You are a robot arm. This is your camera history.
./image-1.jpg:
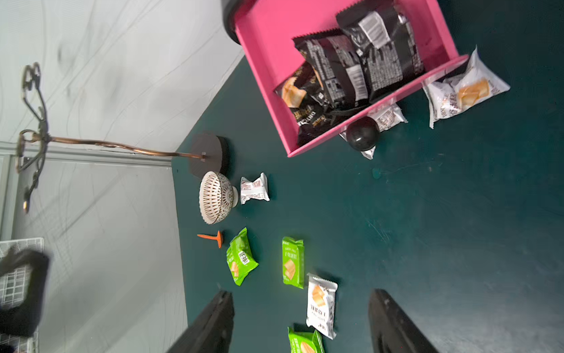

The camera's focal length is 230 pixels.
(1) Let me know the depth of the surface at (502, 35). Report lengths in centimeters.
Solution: 21.9
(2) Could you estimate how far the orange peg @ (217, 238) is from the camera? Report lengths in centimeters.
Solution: 59.4
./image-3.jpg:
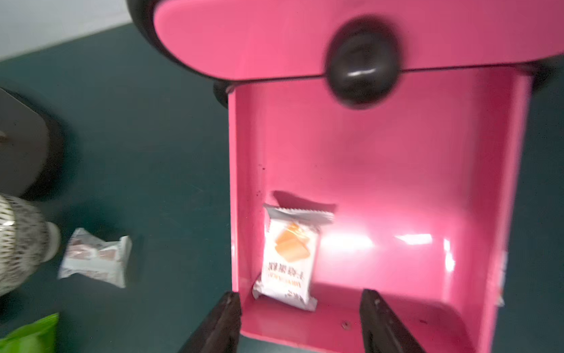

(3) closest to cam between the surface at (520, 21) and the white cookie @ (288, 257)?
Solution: surface at (520, 21)
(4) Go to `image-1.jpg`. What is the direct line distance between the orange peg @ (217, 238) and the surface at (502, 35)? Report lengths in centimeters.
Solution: 60.9
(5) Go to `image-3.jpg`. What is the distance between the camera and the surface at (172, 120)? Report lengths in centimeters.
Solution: 31.3
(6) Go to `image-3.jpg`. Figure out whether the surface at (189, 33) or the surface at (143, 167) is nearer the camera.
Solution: surface at (189, 33)
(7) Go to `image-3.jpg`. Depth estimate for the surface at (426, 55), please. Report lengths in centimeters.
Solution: 10.5
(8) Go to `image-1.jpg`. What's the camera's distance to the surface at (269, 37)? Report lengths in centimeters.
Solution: 26.4
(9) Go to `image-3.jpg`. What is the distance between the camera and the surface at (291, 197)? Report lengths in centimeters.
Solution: 19.0
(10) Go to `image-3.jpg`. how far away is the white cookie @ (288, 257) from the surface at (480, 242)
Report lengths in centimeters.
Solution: 13.3
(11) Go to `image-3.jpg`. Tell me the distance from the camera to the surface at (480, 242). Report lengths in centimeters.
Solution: 14.6
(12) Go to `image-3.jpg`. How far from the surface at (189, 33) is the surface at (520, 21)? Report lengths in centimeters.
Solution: 13.7
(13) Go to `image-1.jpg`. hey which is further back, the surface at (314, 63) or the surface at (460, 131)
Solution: surface at (460, 131)
